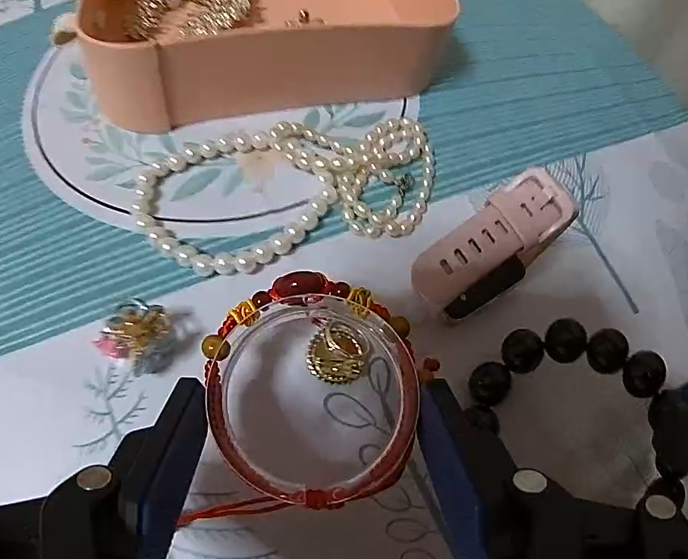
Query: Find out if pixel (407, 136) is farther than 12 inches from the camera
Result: no
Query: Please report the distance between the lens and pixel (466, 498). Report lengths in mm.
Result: The camera is 81 millimeters from pixel (466, 498).
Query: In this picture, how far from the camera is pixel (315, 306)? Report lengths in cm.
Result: The camera is 13.2 centimeters from pixel (315, 306).
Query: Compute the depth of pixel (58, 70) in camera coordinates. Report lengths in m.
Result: 0.197 meters.
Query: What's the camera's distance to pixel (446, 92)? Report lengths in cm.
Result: Estimated at 22.6 centimeters.
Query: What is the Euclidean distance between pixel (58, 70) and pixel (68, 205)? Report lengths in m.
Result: Around 0.096 meters, point to point.
